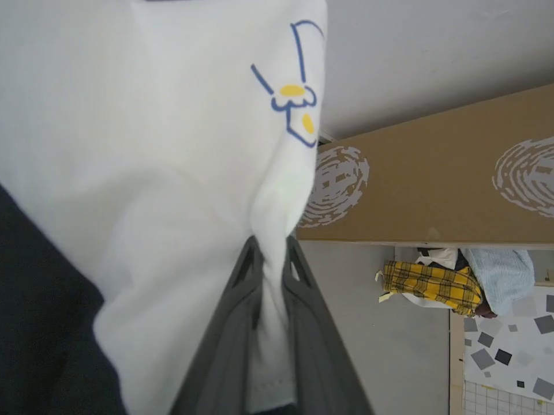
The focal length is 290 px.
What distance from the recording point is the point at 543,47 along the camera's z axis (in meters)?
0.417

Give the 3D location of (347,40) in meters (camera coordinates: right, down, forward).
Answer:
(0.109, -0.260, 0.440)

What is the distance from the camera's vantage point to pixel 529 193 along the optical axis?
1.434 ft

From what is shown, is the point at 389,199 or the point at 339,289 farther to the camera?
the point at 339,289

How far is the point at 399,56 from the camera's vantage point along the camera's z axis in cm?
46.8

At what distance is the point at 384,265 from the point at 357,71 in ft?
2.617

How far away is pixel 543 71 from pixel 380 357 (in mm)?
1002

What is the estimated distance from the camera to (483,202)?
0.475 meters

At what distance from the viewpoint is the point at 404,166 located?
573mm

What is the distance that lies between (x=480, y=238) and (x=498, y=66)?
0.953 ft

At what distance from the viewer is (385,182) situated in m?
0.594

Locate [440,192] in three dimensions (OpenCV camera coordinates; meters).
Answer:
(0.296, -0.028, 0.521)

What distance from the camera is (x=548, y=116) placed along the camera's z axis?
43.1 centimetres

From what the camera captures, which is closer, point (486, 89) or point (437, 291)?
point (486, 89)

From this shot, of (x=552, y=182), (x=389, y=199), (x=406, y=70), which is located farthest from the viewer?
(x=389, y=199)

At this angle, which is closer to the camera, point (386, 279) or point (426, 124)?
point (426, 124)

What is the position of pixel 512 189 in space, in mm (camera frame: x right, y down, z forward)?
(375, -29, 452)

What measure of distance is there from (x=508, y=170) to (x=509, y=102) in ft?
0.391

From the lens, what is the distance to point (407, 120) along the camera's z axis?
0.661 m

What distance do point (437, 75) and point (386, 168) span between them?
189 mm

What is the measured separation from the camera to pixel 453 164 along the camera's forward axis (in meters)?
0.513

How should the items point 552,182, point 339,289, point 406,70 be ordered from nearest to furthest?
point 552,182 → point 406,70 → point 339,289

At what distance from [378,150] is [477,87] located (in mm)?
208
